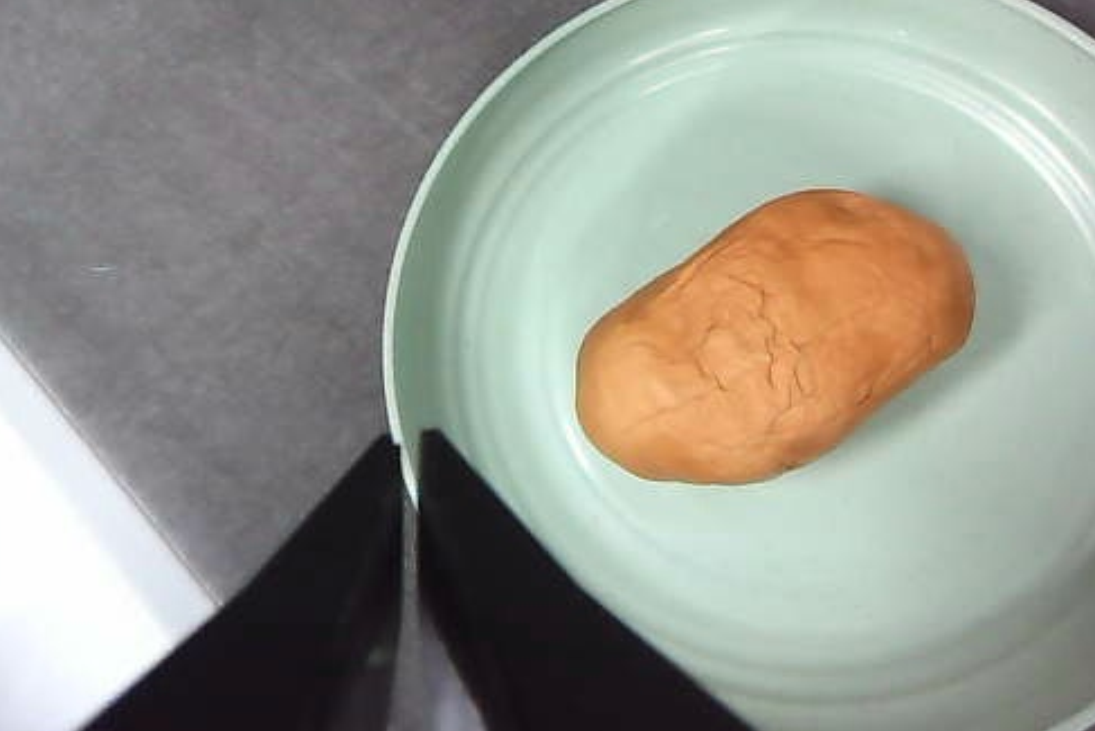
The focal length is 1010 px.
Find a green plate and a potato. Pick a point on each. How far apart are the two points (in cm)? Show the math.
Green plate: pixel (905, 592), depth ≈ 24.1 cm
Potato: pixel (734, 372), depth ≈ 21.9 cm
Gap in the image plane ≈ 7.2 cm
Depth gap = 24.1 − 21.9 = 2.2 cm
Total distance = √(gap in the image plane² + depth gap²) = √(7.2² + 2.2²) = 7.5 cm
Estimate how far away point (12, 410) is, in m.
0.34
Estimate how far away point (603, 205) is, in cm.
28.9
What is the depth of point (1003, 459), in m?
0.24
